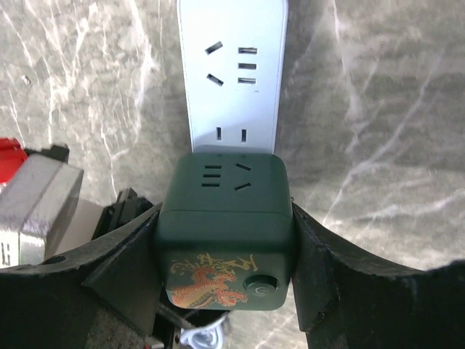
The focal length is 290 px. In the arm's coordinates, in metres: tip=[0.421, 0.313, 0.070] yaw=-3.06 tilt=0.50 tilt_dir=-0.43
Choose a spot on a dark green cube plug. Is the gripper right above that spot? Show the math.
Dark green cube plug: pixel (225, 240)
Going straight down, the gripper lands at: (227, 208)
Gap right in the picture ≈ 0.018 m
Gap up in the picture ≈ 0.020 m (as if seen from straight overhead; perspective puts the point's pixel below the landing spot)
Picture right, in the arm's axes = (cos(yaw), sin(yaw)) = (cos(-3.06), sin(-3.06)) = (-0.997, -0.082)
Picture up, in the arm's axes = (-sin(yaw), cos(yaw)) = (0.082, -0.997)
Move = gap right * picture right + gap up * picture up = 0.018 * (-0.997, -0.082) + 0.020 * (0.082, -0.997) = (-0.016, -0.021) m
Target = tip + move = (0.421, 0.313) + (-0.016, -0.021) = (0.405, 0.292) m
Length of the move = sqrt((-0.016)^2 + (-0.021)^2) = 0.026 m
Lined up (within 0.02 m)? 0.026 >= 0.02, so no
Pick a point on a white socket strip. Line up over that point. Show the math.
White socket strip: pixel (233, 39)
Going straight down, the gripper lands at: (227, 208)
Gap right in the picture ≈ -0.003 m
Gap up in the picture ≈ 0.078 m
Picture right, in the arm's axes = (cos(yaw), sin(yaw)) = (cos(-3.06), sin(-3.06)) = (-0.997, -0.082)
Picture up, in the arm's axes = (-sin(yaw), cos(yaw)) = (0.082, -0.997)
Move = gap right * picture right + gap up * picture up = -0.003 * (-0.997, -0.082) + 0.078 * (0.082, -0.997) = (0.009, -0.078) m
Target = tip + move = (0.421, 0.313) + (0.009, -0.078) = (0.430, 0.235) m
Length of the move = sqrt(0.009^2 + (-0.078)^2) = 0.079 m
Lined up before moving (within 0.02 m)? 0.079 >= 0.02, so no
